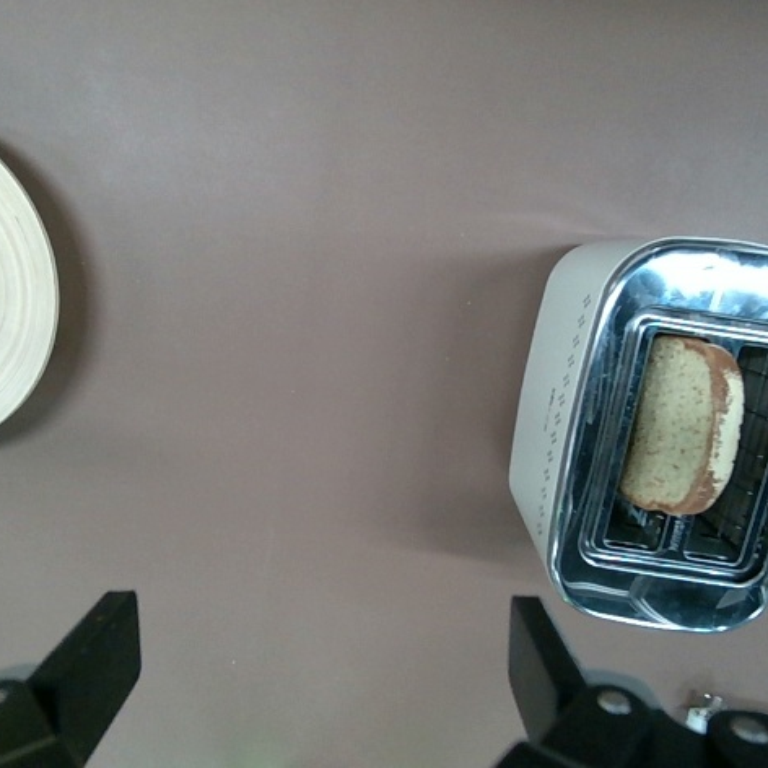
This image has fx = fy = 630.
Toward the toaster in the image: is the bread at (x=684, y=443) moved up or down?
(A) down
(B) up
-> (A) down
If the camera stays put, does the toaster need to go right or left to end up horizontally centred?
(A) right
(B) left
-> (B) left
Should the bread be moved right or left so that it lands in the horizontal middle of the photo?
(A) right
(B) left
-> (B) left
